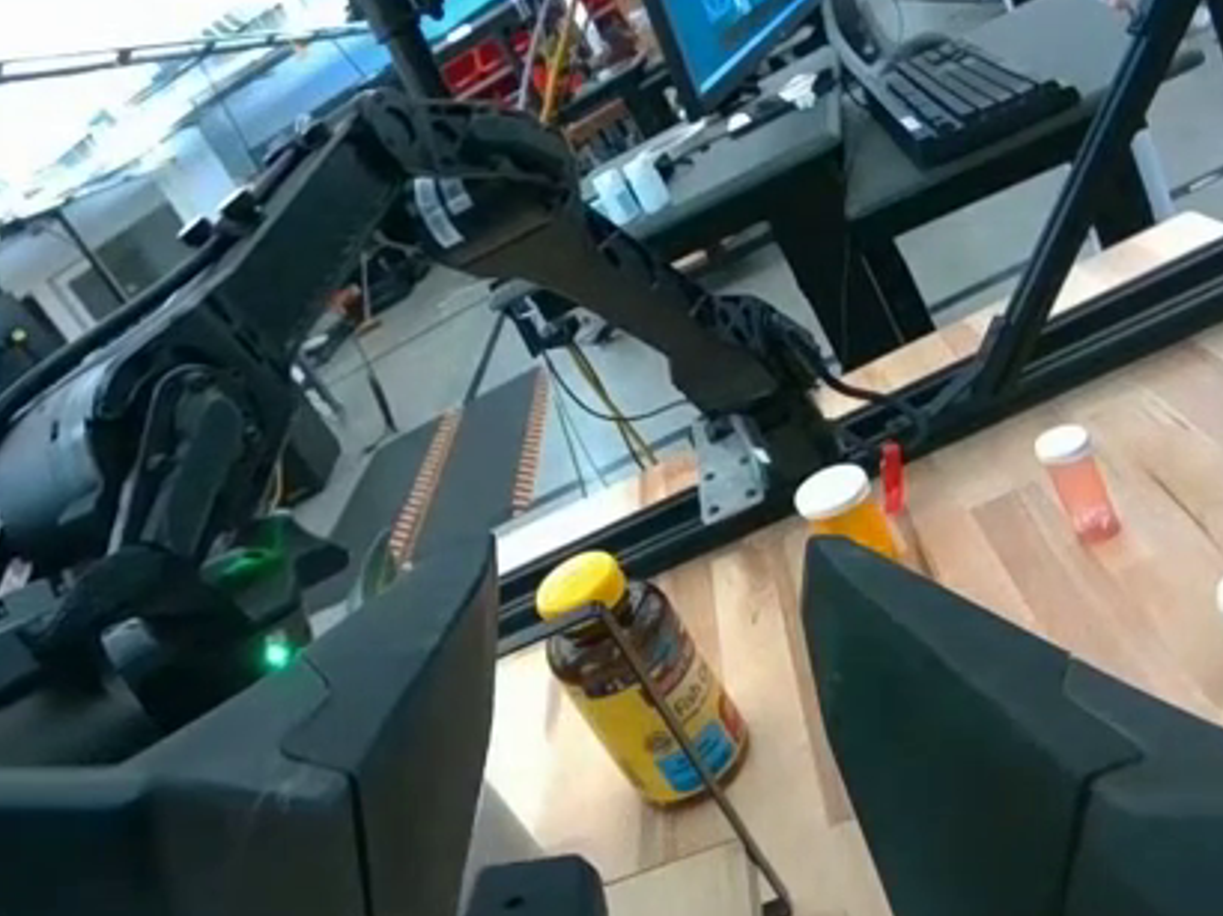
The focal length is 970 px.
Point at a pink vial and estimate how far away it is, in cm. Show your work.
Position in the image: (1066, 452)
Opposite edges: (1053, 428), (1107, 535)
Apparent size = √((1107 - 1053)² + (535 - 428)²) = 120 px
True size ≈ 6.5 cm
Depth = focal length × true size / apparent size = 970 × 6.5 / 120 = 52.5 cm
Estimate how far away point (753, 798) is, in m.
0.499
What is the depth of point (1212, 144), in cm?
245.5
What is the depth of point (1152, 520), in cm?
51.4
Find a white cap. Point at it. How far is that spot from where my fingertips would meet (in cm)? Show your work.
Where the fingertips would meet: pixel (656, 575), depth ≈ 11.0 cm
White cap: pixel (833, 490), depth ≈ 58.1 cm
Ahead = object depth - fingertip depth = 58.1 - 11.0 = 47.1 cm
Right of the fingertips ≈ 15.0 cm
Down from the fingertips ≈ 3.2 cm
Distance = √(ahead² + right² + down²) = √(47.1² + 15.0² + 3.2²) = 49.5 cm
